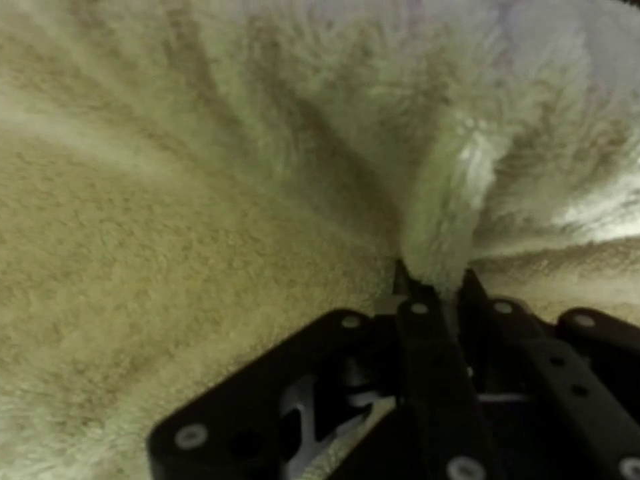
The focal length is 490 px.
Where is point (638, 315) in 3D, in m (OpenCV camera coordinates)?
(0.103, 0.024, 0.152)

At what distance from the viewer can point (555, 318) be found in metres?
0.152

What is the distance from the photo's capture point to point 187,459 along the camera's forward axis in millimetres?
81

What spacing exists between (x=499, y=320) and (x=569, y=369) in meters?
0.029

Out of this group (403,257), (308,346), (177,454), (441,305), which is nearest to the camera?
(177,454)

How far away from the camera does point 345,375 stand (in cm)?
11.8

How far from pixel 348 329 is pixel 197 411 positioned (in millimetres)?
41

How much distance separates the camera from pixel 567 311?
0.403ft

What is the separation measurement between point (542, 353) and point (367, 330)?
0.041 metres

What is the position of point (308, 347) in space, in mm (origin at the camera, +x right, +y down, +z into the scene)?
(-3, 24, 110)

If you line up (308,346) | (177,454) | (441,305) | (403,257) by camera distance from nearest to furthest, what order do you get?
(177,454)
(308,346)
(441,305)
(403,257)

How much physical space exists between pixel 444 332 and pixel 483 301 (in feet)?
0.091

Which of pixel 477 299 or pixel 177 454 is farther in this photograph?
pixel 477 299

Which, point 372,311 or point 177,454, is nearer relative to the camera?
point 177,454

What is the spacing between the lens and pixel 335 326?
0.387ft

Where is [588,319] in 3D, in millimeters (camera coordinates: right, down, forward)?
(67, 20, 118)

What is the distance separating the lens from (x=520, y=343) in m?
0.106

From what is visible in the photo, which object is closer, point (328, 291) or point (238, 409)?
point (238, 409)

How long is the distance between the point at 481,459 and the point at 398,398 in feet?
0.140

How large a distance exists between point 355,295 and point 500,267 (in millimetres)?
47

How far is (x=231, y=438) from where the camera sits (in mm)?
85

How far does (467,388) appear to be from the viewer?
0.089m

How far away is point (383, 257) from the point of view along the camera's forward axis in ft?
0.533
